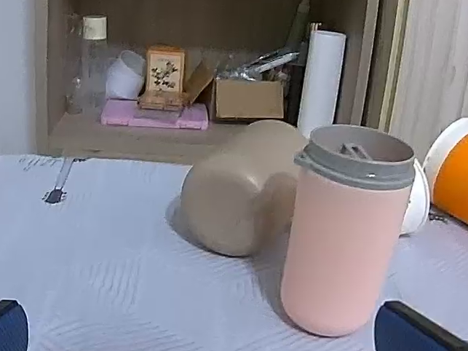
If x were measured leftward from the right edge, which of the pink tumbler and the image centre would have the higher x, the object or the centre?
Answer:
The centre
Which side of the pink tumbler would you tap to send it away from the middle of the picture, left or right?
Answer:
Left
